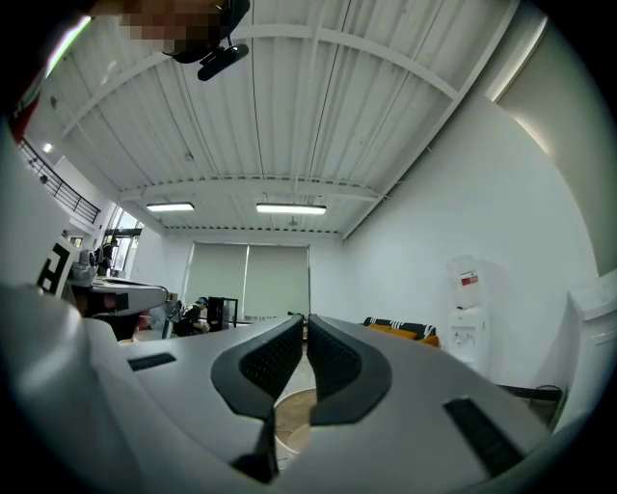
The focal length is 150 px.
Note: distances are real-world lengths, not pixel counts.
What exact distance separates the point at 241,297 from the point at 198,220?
7.671 feet

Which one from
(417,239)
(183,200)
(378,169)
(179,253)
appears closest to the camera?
(417,239)

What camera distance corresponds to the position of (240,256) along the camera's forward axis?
382.1cm

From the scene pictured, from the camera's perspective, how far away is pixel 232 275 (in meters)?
3.63

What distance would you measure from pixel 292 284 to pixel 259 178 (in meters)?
2.68

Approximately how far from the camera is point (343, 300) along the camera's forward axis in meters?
3.61

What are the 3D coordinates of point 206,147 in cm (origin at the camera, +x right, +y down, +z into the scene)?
(-139.0, -132.2, 153.3)

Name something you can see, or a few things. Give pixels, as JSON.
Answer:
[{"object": "table", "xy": [288, 425]}]

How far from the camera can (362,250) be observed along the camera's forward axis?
3179 mm

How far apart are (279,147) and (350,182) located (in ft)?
4.19

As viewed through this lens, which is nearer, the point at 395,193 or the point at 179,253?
the point at 395,193

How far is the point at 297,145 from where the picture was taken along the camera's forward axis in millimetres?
1665

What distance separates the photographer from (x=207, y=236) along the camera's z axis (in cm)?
374.7

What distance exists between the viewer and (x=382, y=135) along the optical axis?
1.47 metres

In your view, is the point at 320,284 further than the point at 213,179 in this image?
Yes

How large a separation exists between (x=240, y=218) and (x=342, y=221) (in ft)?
8.27

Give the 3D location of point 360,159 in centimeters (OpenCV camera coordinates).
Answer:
(74.2, -121.2, 186.5)

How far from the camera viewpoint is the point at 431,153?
1358 millimetres
